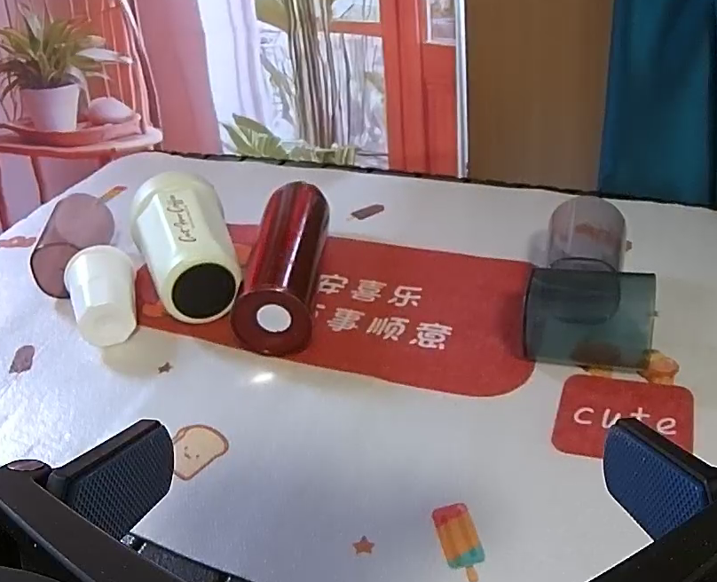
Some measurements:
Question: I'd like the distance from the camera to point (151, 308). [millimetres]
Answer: 563mm

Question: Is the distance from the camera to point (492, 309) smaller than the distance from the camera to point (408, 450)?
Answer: no

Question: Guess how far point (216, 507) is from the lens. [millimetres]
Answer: 385mm

